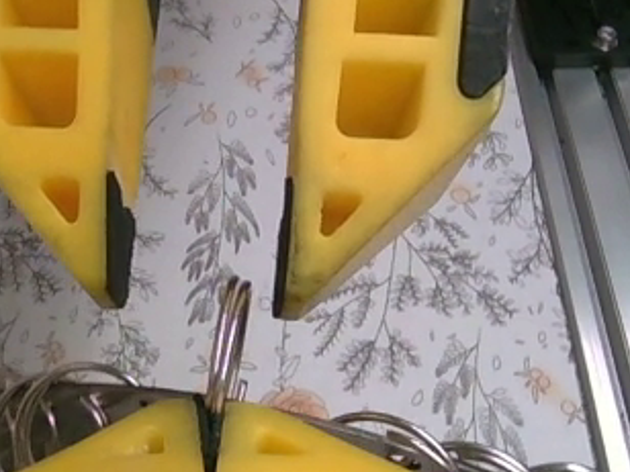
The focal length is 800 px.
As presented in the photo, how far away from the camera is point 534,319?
0.361 m

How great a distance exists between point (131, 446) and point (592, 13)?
17.22 inches

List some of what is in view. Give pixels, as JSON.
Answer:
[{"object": "thin ring", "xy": [232, 325]}]

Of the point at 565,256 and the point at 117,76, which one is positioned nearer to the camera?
the point at 117,76

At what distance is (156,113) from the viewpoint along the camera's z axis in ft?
1.398

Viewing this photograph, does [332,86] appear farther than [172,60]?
No

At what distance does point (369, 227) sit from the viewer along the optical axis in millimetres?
103

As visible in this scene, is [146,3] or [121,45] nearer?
[121,45]

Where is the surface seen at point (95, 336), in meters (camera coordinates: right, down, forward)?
(-0.097, 0.044, 0.349)

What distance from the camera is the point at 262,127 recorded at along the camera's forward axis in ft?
1.381

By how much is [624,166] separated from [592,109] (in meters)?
0.039

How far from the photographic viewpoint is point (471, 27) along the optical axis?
10.2 cm

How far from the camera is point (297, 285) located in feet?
0.337

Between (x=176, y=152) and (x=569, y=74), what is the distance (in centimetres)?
21.6

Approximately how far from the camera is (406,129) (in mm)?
108

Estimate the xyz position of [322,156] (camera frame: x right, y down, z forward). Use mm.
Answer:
(1, -10, 102)

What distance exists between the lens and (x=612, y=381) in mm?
349

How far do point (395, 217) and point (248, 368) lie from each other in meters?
0.247
